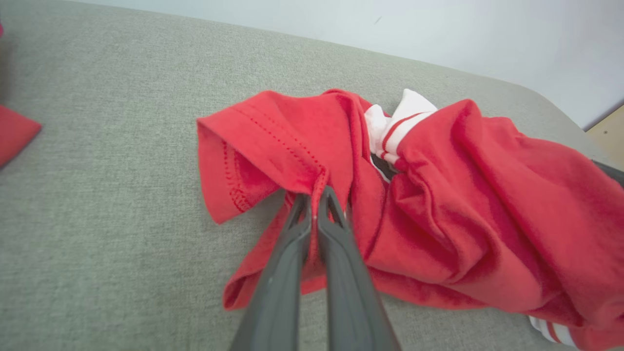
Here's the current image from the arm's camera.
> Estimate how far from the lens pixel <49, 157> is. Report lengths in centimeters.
12.1 cm
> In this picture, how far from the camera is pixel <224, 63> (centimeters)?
21.0 cm
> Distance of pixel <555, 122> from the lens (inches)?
15.8 in
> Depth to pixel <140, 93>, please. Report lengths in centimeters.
16.2 cm
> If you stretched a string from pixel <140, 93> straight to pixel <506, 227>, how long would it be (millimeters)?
242 mm
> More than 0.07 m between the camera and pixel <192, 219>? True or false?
true
